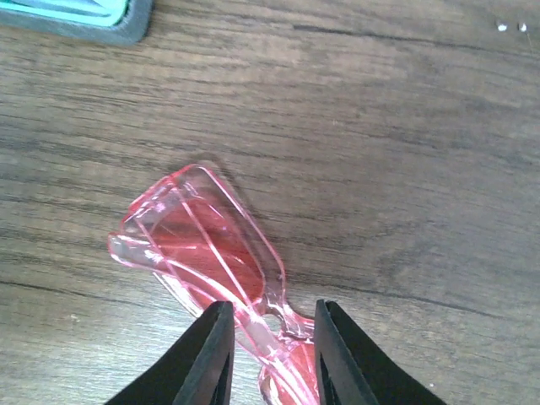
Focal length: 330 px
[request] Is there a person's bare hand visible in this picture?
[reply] No, there is no bare hand in view.
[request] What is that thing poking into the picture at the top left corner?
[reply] It is a partly visible object with a blue-grey rounded edge and a bright turquoise inside, though I can't tell exactly what it is.
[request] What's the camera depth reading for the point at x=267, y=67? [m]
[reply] 0.133
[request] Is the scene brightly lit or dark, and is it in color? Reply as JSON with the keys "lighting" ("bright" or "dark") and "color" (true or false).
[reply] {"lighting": "bright", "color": true}
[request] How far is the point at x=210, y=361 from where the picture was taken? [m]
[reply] 0.071
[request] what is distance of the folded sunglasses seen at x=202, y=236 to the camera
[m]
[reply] 0.138
